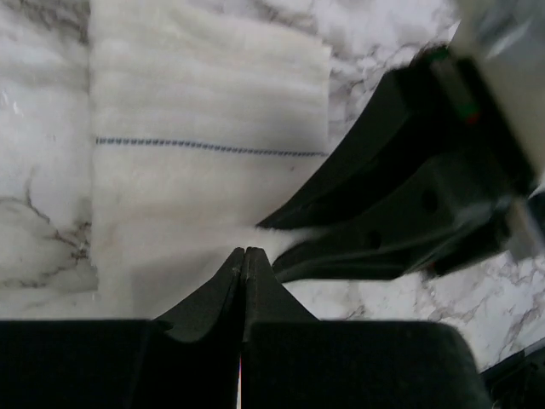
**what's the gap in depth from the spot at pixel [387, 235] to the spot at pixel [266, 169]
In cm, please. Leave out the unit.**
10.8

**The spot at pixel [200, 223] is it farther from camera than the spot at pixel [25, 24]? (Y/N)**
Y

**The spot at pixel [121, 60] — depth? In cm, please. Leave out the unit.**
18.7

**How much is the distance from the spot at pixel [266, 169] to the spot at pixel [200, 223]? In cm, please. Leave out the unit.**
5.8

